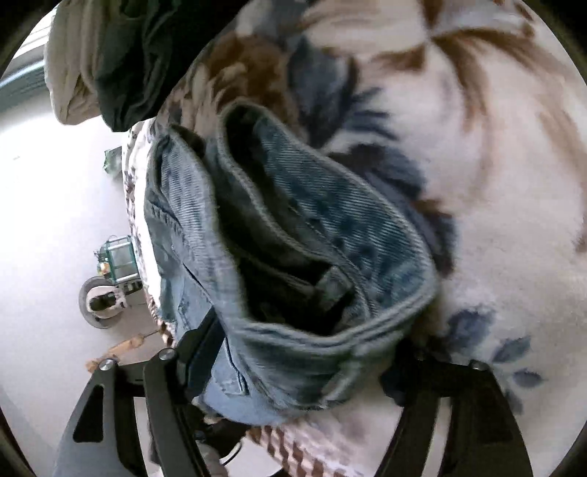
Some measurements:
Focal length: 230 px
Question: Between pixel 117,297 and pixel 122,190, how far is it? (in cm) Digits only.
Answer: 91

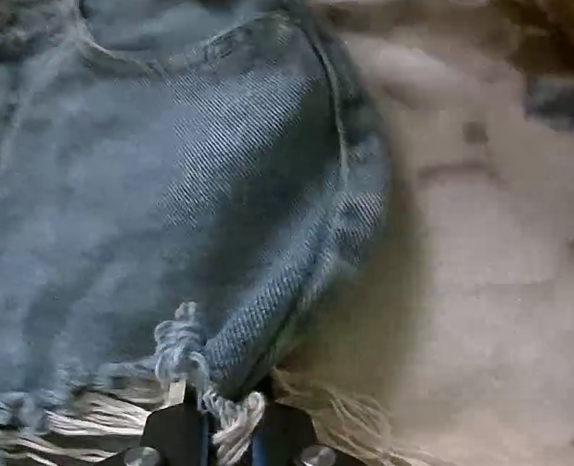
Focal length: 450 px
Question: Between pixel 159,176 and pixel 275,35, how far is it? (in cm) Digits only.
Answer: 7

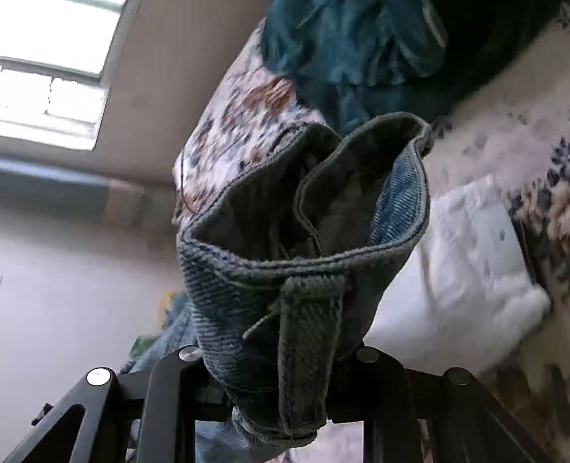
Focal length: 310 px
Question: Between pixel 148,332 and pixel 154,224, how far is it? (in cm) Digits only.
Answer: 76

